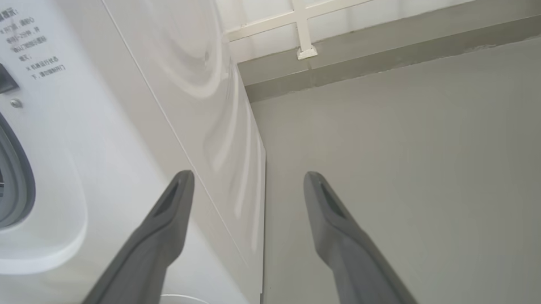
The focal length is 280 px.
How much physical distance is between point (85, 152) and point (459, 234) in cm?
56.6

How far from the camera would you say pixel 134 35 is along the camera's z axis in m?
0.230

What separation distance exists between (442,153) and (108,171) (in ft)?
2.178

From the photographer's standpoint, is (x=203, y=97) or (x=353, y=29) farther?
(x=353, y=29)

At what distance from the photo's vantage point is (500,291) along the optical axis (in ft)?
1.366

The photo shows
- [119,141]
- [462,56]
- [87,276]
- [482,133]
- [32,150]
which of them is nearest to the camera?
[119,141]

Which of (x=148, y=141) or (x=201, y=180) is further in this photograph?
(x=201, y=180)

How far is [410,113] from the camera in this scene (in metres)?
0.786

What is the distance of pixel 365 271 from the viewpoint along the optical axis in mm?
71

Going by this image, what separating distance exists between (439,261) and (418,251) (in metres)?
0.033

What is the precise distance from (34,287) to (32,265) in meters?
0.060

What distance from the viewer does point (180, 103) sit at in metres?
0.296

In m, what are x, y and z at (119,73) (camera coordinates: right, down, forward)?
(-0.117, -0.061, 0.205)

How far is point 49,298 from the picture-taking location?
0.410m

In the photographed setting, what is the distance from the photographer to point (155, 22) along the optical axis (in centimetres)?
27.3

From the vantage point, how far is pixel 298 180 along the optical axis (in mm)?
689

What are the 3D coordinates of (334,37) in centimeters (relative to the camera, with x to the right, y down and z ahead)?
(25.8, -47.4, 119.2)

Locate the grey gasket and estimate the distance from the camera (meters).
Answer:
(14, 180), 0.268 meters
